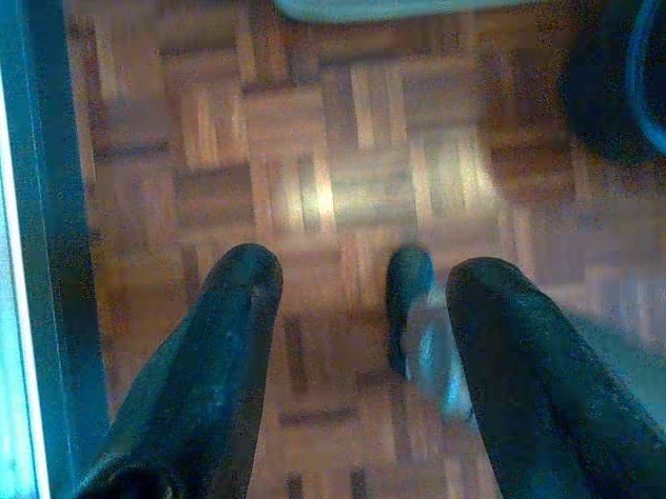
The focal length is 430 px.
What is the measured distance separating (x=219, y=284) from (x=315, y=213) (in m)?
0.577

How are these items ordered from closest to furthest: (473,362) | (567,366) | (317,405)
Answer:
(567,366)
(473,362)
(317,405)

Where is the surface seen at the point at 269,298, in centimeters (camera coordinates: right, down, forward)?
(-1.3, 1.0, 8.6)

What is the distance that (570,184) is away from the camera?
653mm

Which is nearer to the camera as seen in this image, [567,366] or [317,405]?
[567,366]

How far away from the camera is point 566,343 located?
2.60 inches

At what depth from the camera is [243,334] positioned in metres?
0.068

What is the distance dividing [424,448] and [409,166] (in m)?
0.434

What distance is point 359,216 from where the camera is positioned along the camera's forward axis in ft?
2.143

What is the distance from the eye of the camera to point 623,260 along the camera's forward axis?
65.2 centimetres

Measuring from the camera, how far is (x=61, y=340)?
54.7 centimetres

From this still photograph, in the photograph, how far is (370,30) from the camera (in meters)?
0.659

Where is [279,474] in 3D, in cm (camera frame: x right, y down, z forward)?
(-8.1, 34.3, 64.3)

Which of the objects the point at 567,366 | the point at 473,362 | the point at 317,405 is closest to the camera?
the point at 567,366

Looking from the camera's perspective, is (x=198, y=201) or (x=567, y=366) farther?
(x=198, y=201)

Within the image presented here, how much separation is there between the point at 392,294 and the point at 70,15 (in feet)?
2.158

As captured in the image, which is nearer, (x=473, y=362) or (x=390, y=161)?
(x=473, y=362)

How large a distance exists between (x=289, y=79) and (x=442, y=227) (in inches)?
12.96

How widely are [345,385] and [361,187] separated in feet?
0.996

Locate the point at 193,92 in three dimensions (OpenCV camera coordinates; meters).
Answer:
(-0.219, -0.247, 0.665)

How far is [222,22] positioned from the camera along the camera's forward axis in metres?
0.657

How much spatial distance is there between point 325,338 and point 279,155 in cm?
28.9

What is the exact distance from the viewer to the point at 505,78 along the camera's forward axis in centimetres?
65.7
